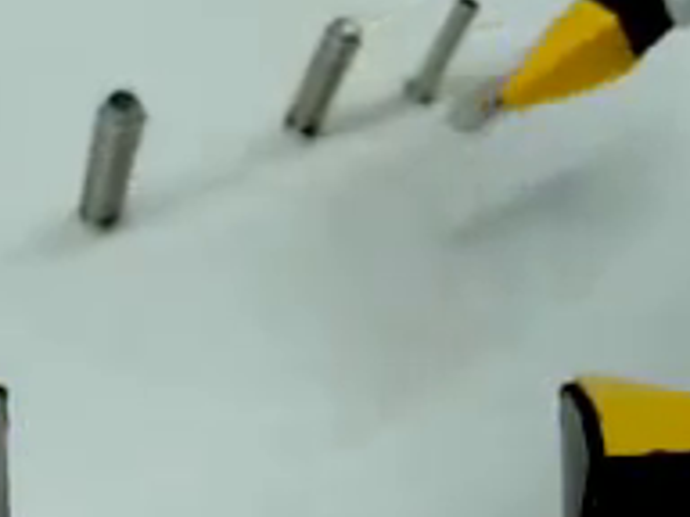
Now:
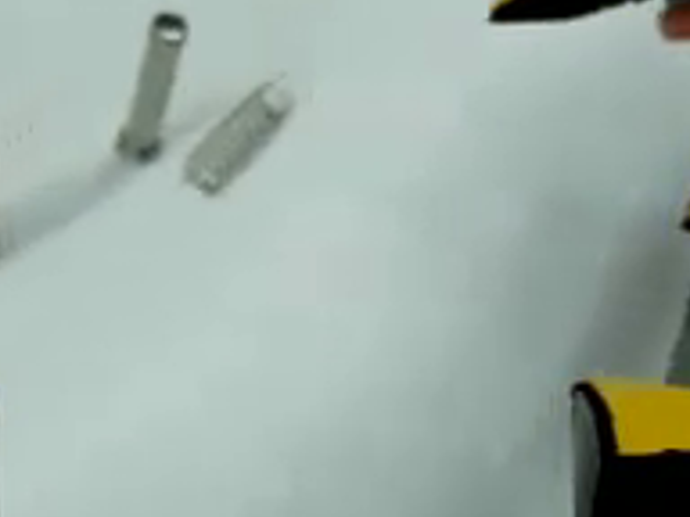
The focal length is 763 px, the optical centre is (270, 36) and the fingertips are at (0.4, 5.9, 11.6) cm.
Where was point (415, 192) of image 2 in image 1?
[538, 193]
